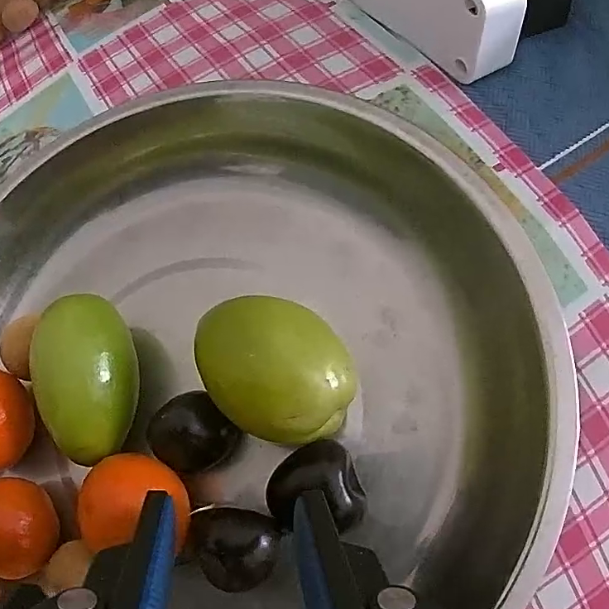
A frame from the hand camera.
Width-wise, the dark plum comes in at three centimetres.
The range from the camera to the steel bowl is sixteen centimetres.
Taking depth into account, the dark plum located at (237, 549) and the steel bowl located at (233, 93) are fifteen centimetres apart.
